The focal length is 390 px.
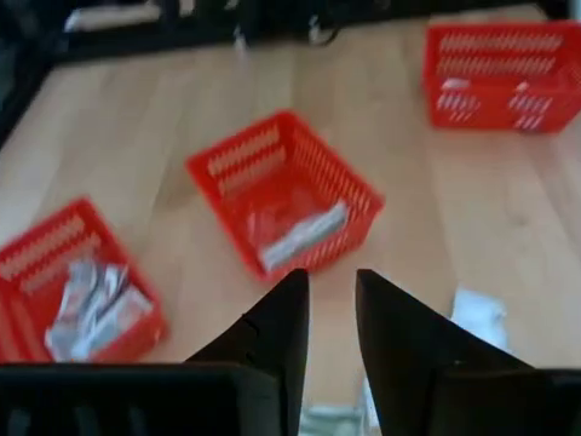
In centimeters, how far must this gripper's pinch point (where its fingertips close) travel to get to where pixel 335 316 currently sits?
21.0

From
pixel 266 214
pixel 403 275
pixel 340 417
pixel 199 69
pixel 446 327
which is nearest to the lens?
pixel 446 327

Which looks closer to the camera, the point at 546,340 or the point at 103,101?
the point at 546,340

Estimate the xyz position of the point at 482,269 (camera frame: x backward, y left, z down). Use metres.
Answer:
(-0.315, -0.156, 0.042)

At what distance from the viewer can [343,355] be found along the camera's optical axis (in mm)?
291

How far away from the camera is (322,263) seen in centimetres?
32.3

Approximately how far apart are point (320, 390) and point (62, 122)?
19.04 inches

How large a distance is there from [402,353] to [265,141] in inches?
13.14

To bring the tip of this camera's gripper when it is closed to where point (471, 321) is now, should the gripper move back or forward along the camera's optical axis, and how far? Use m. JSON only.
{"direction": "forward", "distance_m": 0.178}

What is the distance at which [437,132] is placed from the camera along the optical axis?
0.410 meters

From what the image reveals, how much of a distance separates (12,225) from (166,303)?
0.729ft

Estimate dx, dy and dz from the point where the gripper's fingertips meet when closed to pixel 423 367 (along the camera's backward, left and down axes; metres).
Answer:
(0.048, -0.009, 0.004)

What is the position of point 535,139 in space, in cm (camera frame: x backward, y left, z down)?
(-38.3, -24.4, -7.8)

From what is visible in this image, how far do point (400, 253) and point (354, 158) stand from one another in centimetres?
12.1

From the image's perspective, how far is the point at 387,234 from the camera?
0.349 m

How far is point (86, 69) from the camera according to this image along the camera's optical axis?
0.604 metres

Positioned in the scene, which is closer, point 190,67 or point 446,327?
point 446,327

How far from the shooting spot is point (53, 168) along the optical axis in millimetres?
475

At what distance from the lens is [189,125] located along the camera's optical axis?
483 millimetres

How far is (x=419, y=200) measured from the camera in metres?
0.366

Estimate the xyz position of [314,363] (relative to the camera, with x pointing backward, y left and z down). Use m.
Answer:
(-0.291, -0.018, 0.109)

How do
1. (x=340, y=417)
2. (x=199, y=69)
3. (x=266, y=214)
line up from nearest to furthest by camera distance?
1. (x=340, y=417)
2. (x=266, y=214)
3. (x=199, y=69)

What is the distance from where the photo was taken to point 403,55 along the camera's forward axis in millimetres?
496

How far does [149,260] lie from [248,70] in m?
0.297

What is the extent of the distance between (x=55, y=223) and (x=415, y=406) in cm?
37.2

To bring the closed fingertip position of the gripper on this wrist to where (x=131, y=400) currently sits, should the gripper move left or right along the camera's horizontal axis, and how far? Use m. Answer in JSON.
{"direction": "left", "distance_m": 0.026}

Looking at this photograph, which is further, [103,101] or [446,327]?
[103,101]
